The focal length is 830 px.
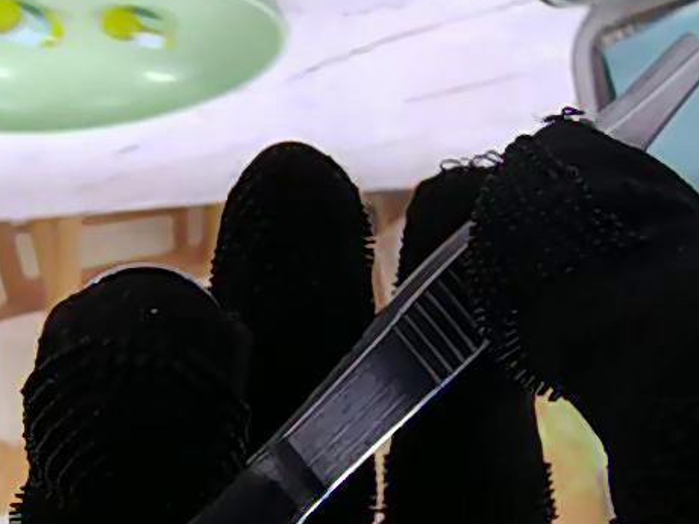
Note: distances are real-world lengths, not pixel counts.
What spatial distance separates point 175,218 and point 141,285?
46.3 cm

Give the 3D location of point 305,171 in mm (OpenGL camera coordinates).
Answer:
(-6, 12, -118)

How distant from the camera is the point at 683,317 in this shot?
7.1 cm

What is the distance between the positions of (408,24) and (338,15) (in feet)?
0.093

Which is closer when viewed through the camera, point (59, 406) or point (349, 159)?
point (59, 406)

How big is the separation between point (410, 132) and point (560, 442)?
1.302 ft

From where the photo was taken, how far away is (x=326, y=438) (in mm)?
97

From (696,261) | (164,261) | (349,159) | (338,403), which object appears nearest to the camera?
(696,261)

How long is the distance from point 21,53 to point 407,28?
119mm

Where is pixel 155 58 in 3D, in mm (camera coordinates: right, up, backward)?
(-52, 53, -224)

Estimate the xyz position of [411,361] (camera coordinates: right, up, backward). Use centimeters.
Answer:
(0.7, -1.2, -10.2)

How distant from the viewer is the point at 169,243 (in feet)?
1.773

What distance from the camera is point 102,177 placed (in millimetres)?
379

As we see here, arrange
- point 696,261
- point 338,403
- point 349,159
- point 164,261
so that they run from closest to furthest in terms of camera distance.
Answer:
point 696,261 < point 338,403 < point 349,159 < point 164,261

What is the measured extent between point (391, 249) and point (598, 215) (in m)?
0.547

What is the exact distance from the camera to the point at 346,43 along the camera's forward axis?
27.3 centimetres

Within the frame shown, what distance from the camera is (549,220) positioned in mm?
85

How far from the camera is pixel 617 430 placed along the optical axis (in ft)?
0.237

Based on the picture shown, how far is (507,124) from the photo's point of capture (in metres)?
0.420

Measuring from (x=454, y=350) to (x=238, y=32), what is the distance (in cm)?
13.3

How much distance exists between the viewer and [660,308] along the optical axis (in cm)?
7.3

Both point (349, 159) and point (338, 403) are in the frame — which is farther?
point (349, 159)
